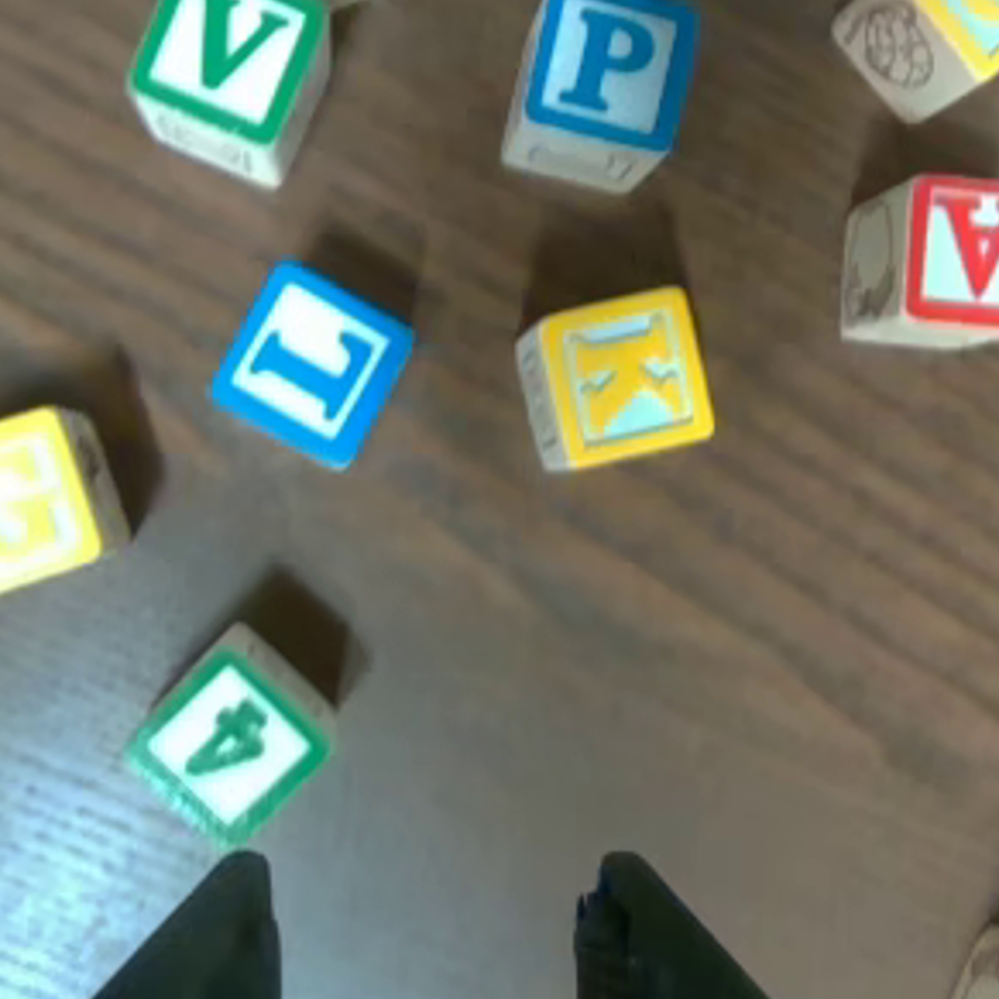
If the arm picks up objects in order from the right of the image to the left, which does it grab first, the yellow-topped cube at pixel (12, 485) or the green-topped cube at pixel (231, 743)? the green-topped cube
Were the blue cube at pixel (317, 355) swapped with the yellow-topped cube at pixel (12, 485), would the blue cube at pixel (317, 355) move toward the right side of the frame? no
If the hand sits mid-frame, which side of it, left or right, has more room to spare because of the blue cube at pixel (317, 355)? right
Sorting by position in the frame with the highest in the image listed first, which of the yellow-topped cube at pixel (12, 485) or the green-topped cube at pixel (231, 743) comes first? the yellow-topped cube
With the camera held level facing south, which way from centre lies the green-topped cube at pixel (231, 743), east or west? east
